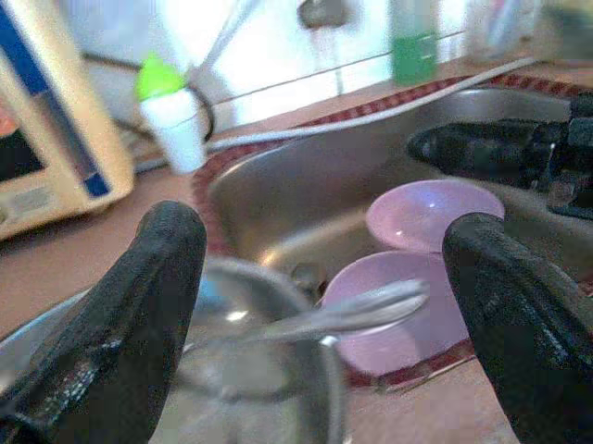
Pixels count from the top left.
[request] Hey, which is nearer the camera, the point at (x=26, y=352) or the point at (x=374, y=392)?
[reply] point at (x=374, y=392)
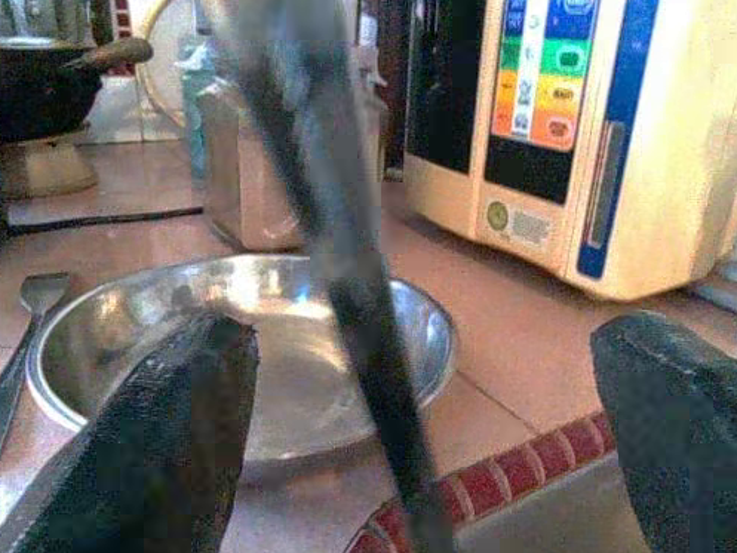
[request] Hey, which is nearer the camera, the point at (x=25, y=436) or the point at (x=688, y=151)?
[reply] point at (x=25, y=436)
